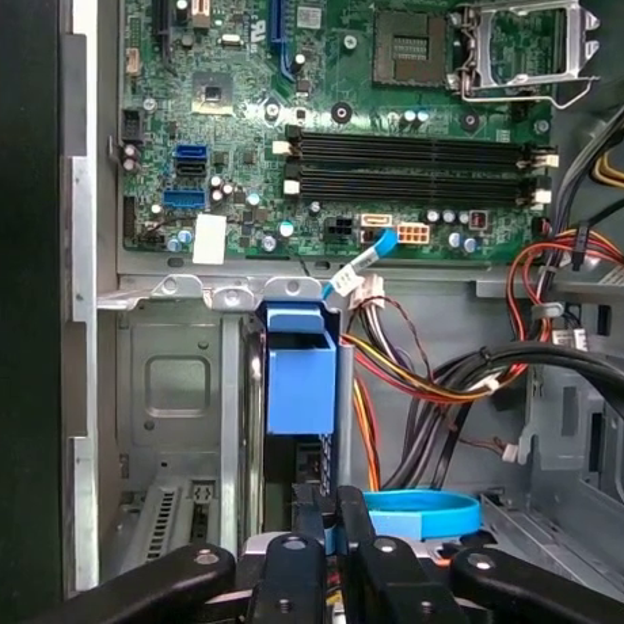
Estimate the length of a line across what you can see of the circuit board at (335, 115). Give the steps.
Actual size ≈ 24.4 cm
Edges: (123, 114), (550, 118)
Size in the image = √((550 - 123)² + (118 - 114)²) = 427 px
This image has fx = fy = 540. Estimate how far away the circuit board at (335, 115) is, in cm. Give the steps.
Depth = focal length × actual size / size in the image = 540 × 24.4 / 427 = 30.9 cm
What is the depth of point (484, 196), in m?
0.305
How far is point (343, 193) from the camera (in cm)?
29.8
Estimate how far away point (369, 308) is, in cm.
30.4
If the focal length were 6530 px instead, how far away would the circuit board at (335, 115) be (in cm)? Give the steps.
Depth = focal length × actual size / size in the image = 6530 × 24.4 / 427 = 373.1 cm
